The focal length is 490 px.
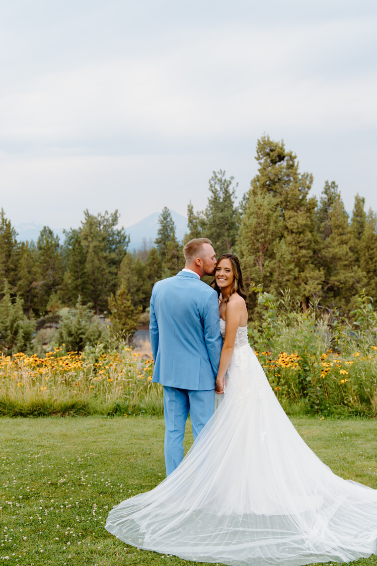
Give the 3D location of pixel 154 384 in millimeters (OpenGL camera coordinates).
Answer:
(-531, -1612, -7809)

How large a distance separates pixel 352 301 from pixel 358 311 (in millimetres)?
24536

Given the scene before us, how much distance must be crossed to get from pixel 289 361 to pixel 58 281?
110 ft

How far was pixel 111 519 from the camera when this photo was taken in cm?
363

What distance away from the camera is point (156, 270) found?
42.5 meters

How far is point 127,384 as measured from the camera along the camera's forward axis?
7858mm

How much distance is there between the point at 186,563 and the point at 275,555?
0.56m

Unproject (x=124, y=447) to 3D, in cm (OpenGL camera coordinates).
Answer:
(-70, -182, -548)

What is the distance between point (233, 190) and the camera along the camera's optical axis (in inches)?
1438

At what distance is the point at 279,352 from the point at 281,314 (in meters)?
1.71

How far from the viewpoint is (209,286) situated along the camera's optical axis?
12.8 ft

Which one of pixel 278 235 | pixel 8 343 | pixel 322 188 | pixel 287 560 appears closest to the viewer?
pixel 287 560

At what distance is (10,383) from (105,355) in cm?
198

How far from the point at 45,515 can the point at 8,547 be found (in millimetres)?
482

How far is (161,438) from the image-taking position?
5901 mm

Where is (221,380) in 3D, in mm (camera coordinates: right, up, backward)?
(263, -776, -3910)

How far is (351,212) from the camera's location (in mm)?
39808

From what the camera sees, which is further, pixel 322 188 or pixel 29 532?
pixel 322 188

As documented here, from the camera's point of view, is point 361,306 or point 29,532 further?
point 361,306

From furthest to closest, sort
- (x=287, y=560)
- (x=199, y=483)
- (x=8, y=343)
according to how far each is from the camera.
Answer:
(x=8, y=343), (x=199, y=483), (x=287, y=560)

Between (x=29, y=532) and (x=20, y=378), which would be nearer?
(x=29, y=532)

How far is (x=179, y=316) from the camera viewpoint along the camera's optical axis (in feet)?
12.4

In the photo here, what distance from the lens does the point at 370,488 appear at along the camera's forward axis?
156 inches
